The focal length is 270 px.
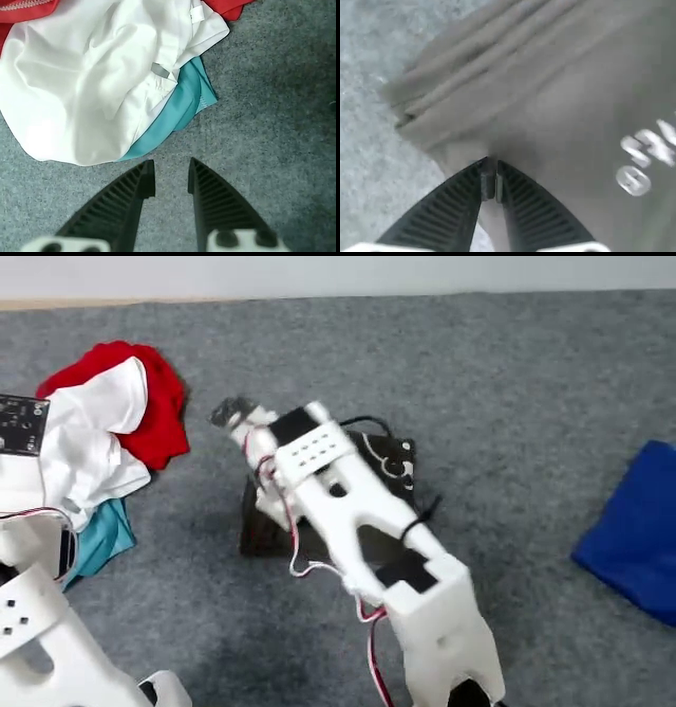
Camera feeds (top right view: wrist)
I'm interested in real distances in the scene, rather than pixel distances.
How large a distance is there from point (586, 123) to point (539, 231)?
0.062 m

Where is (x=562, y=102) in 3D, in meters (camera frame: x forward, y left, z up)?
(0.127, -0.026, 0.011)

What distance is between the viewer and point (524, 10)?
4.44 inches

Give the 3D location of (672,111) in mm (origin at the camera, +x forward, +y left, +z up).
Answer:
(127, -77, 7)

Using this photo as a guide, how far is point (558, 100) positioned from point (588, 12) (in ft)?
0.129

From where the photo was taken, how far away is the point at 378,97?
137 millimetres

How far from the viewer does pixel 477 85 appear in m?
0.126

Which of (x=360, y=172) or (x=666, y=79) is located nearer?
(x=666, y=79)

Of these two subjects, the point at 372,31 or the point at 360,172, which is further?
the point at 360,172

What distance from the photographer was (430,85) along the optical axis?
12.7cm

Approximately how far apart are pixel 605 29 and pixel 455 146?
0.090 metres

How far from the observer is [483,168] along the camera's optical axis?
12.5 centimetres

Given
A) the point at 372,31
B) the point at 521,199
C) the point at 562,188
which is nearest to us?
the point at 521,199

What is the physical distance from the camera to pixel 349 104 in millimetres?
138

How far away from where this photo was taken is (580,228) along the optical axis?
87 mm

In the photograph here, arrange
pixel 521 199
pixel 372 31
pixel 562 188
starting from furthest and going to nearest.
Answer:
1. pixel 562 188
2. pixel 372 31
3. pixel 521 199

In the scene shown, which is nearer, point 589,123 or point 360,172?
point 589,123

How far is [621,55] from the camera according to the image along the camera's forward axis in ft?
0.388

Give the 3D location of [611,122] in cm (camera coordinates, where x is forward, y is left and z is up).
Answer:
(13.0, -5.0, 0.2)

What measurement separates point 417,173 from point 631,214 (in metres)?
0.120

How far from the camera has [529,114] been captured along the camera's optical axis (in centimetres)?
13.0

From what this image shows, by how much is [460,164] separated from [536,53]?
6.9cm

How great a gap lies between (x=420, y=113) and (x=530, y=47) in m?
0.061
